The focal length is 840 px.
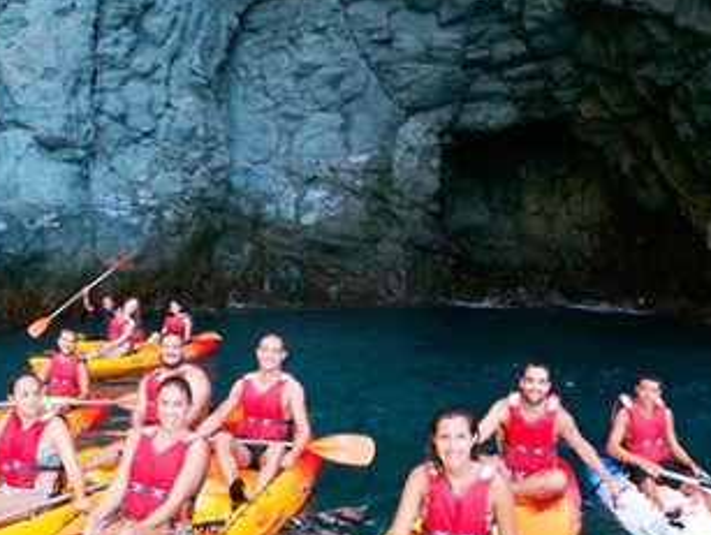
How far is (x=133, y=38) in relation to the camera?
18.0 meters

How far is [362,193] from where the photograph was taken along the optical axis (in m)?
20.4

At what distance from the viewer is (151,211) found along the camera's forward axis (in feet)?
60.8

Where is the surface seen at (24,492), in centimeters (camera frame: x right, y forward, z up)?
(-236, 618, -163)

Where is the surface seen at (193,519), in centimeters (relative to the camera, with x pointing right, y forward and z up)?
(-117, 610, -184)

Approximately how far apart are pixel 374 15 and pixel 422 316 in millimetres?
6775

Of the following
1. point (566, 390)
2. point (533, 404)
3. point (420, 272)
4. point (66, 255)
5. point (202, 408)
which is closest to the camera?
point (533, 404)

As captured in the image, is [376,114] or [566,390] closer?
[566,390]

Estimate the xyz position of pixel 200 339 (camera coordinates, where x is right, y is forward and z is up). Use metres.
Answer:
(-2.51, 14.06, -1.21)

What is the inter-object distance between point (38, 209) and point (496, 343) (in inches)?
362

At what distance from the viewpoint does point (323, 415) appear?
34.2 ft

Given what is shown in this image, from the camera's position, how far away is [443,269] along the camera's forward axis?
2168 cm

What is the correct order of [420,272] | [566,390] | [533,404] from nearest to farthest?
[533,404]
[566,390]
[420,272]

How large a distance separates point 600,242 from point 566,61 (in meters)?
4.84

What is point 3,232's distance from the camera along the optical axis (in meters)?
16.7

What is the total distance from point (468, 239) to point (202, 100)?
7517mm

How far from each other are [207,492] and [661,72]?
13394 mm

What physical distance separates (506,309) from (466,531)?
1646 cm

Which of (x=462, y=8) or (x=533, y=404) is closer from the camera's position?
(x=533, y=404)

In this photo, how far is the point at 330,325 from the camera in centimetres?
1761

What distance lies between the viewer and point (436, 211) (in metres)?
20.7

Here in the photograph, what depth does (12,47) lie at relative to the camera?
1699cm

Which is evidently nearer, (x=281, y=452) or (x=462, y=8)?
(x=281, y=452)
